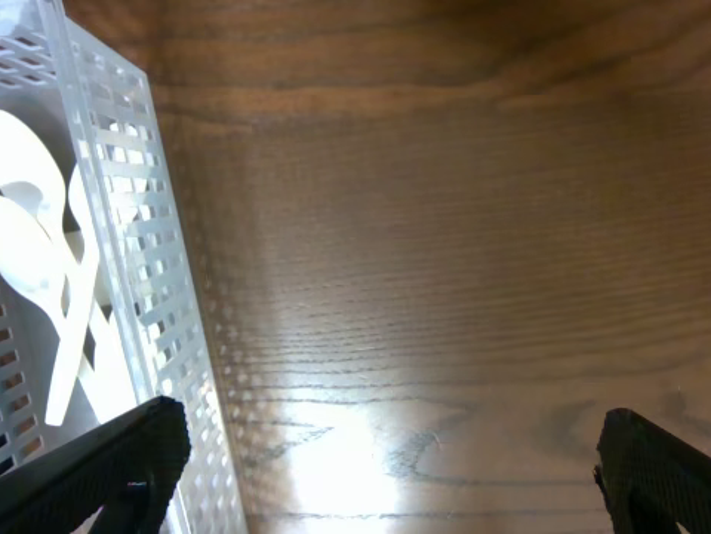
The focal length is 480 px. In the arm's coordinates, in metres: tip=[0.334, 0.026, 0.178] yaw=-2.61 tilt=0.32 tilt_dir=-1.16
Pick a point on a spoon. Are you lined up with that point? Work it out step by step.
Spoon: pixel (17, 242)
Spot straight below the gripper: (378, 287)
Offset right in the image: about -0.200 m
Offset up in the image: about 0.026 m
Image right, in the arm's axes = (cos(yaw), sin(yaw)) = (cos(-2.61), sin(-2.61)) = (-0.862, -0.507)
Image up, in the arm's axes = (-sin(yaw), cos(yaw)) = (0.507, -0.862)
Move = offset right * image right + offset up * image up = -0.200 * (-0.862, -0.507) + 0.026 * (0.507, -0.862) = (0.186, 0.079) m
Goal = tip + move = (0.334, 0.026) + (0.186, 0.079) = (0.520, 0.105) m
Distance to move = sqrt(0.186^2 + 0.079^2) = 0.202 m
Lined up (within 0.02 m)? 0.202 >= 0.02, so no
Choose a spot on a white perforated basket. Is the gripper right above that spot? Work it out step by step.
White perforated basket: pixel (11, 58)
Spot straight below the gripper: (378, 287)
Offset right in the image: about -0.169 m
Offset up in the image: about 0.112 m
Image right, in the arm's axes = (cos(yaw), sin(yaw)) = (cos(-2.61), sin(-2.61)) = (-0.862, -0.507)
Image up, in the arm's axes = (-sin(yaw), cos(yaw)) = (0.507, -0.862)
Move = offset right * image right + offset up * image up = -0.169 * (-0.862, -0.507) + 0.112 * (0.507, -0.862) = (0.202, -0.011) m
Goal = tip + move = (0.334, 0.026) + (0.202, -0.011) = (0.536, 0.015) m
Distance to move = sqrt(0.202^2 + (-0.011)^2) = 0.202 m
Lined up (within 0.02 m)? 0.202 >= 0.02, so no
